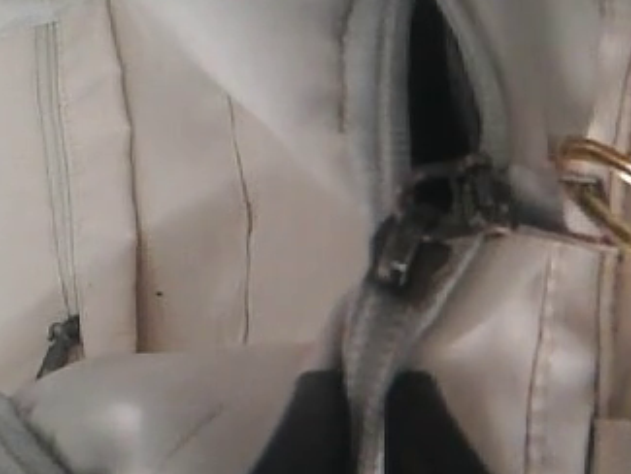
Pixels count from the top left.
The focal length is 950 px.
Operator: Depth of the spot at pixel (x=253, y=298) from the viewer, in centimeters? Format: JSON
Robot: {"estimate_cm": 33.5}
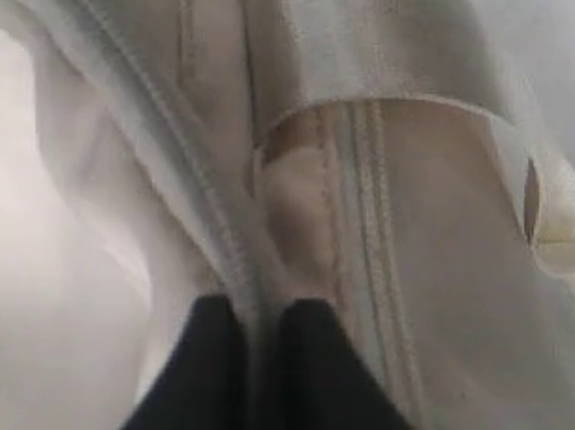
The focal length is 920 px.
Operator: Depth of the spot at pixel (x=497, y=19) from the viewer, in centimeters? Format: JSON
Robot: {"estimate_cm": 30.1}
